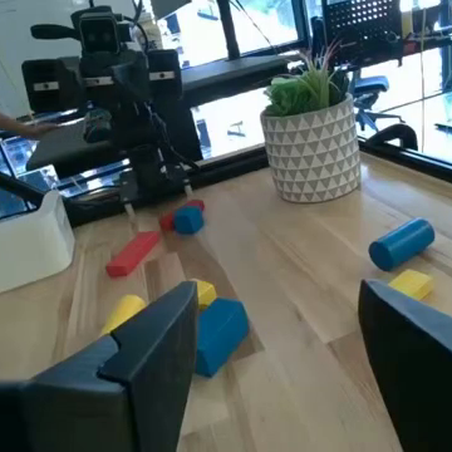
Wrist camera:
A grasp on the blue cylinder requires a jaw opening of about three centimetres.
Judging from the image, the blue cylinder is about seven centimetres long.
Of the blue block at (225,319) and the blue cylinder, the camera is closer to the blue block.
